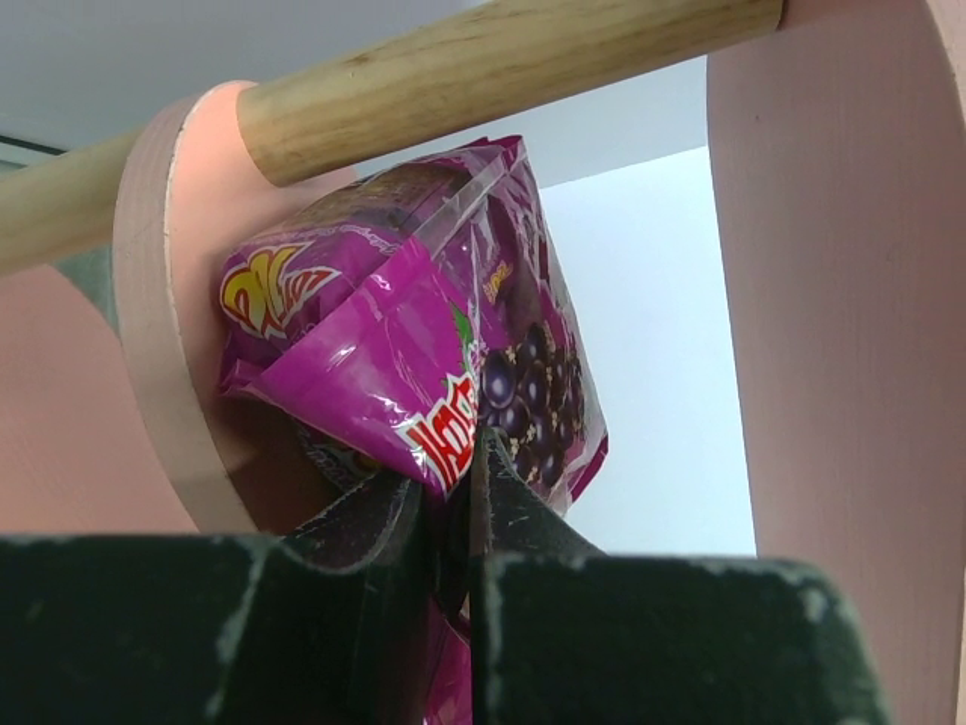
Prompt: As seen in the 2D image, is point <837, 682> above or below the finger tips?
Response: Below.

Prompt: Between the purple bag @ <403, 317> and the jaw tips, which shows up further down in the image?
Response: The jaw tips.

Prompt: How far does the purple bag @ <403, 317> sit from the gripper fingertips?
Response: Roughly 41 mm.

